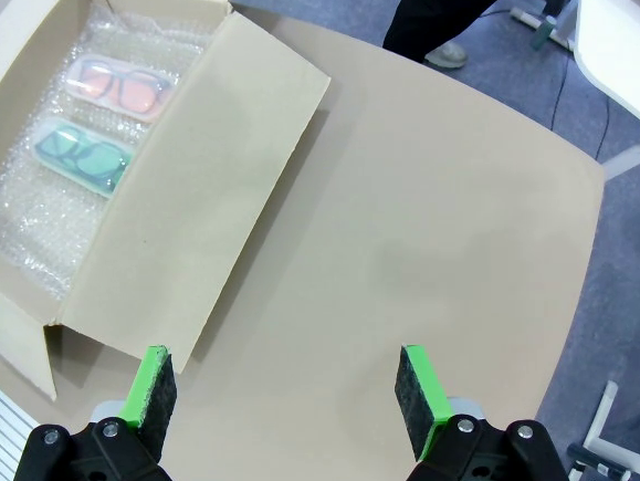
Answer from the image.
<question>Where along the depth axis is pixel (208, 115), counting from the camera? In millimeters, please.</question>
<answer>346 mm.</answer>
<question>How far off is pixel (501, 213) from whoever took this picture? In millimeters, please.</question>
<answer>414 mm.</answer>
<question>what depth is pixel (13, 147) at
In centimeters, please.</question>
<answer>41.0 cm.</answer>
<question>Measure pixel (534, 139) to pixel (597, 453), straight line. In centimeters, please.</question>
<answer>131.4 cm.</answer>
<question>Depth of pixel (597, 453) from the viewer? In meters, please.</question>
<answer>1.044 m.</answer>
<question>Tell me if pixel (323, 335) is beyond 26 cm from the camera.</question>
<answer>Yes.</answer>
